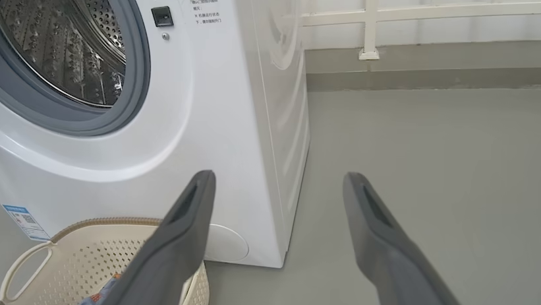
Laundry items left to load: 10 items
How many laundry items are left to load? There are 10 items left to load.
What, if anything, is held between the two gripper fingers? Nothing is held between the gripper fingers; they are open and empty.
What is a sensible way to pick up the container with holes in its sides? Lift it by its handles.
520 mm: is the point at [217, 101] farther than that from the camera? Answer in JSON. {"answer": false}
Please determine whether the point at [532, 232] is closer to the camera than the point at [420, 195]. Answer in JSON. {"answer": true}
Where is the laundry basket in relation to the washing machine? The laundry basket is on the floor in front of the washing machine.
closer to camera: the white railing at [440, 9] or the point at [32, 155]? Answer in JSON. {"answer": "point at [32, 155]"}
For this image, determine the depth of the basket at [45, 294]. [mm] Answer in JSON. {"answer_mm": 526}
